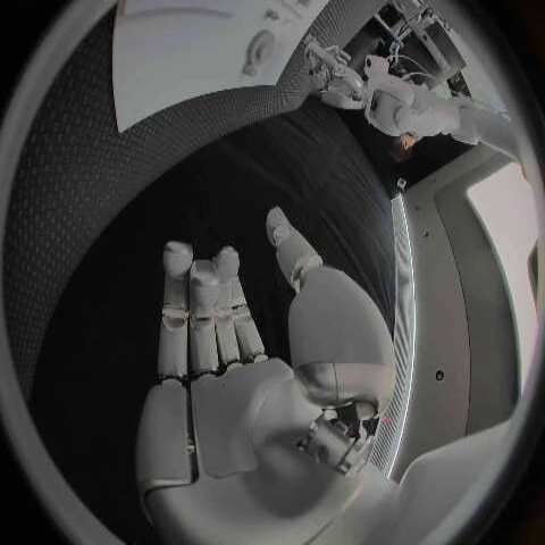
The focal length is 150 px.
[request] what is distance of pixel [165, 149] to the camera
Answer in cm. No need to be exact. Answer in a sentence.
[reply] The camera sees pixel [165, 149] at a depth of 19 cm.
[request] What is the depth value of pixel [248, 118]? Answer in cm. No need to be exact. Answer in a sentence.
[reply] Measured from the camera, pixel [248, 118] is 36 cm away.
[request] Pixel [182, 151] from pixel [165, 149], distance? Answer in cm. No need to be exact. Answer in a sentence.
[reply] In the real scene, pixel [182, 151] and pixel [165, 149] are separated by 5 cm, point to point.
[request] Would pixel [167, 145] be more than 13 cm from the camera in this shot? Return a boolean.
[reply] true
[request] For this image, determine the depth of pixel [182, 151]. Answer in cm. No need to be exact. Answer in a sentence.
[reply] In camera coordinates, pixel [182, 151] has a depth of 24 cm.
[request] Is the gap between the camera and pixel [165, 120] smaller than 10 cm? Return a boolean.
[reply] false
